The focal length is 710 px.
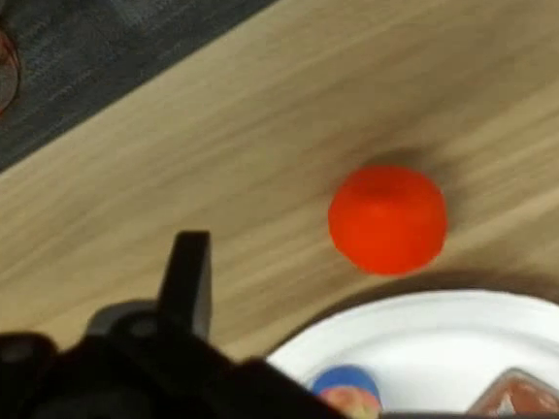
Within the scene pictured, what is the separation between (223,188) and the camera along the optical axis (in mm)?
300

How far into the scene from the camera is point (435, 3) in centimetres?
26.5

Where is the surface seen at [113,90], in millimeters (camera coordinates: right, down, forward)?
(-336, -240, 1417)

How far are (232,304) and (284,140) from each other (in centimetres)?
8.2

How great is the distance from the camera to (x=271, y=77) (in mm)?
279

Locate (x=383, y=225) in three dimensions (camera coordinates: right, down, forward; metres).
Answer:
(0.037, 0.005, 0.255)

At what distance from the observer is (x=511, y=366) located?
32.6 centimetres

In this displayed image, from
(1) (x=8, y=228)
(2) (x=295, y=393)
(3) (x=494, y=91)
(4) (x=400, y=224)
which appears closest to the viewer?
(2) (x=295, y=393)

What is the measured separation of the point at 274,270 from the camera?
1.033ft

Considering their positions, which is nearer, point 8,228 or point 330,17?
point 330,17

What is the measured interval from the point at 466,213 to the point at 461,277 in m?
0.031

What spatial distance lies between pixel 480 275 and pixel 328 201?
0.075 m

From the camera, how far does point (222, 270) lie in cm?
31.6

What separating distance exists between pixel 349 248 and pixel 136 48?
1191mm

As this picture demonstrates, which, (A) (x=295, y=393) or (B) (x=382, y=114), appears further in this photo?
(B) (x=382, y=114)

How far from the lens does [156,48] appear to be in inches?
53.99

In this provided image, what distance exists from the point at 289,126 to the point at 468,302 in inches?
4.02

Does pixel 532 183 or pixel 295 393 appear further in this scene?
pixel 532 183

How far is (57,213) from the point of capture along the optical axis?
0.308m

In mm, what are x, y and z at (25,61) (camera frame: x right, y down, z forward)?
(-504, -294, 1390)

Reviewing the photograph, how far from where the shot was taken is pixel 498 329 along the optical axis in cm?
30.5

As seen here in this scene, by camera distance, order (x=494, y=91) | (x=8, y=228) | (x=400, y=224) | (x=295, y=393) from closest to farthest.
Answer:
1. (x=295, y=393)
2. (x=400, y=224)
3. (x=494, y=91)
4. (x=8, y=228)

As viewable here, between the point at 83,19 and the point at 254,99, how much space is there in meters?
1.174
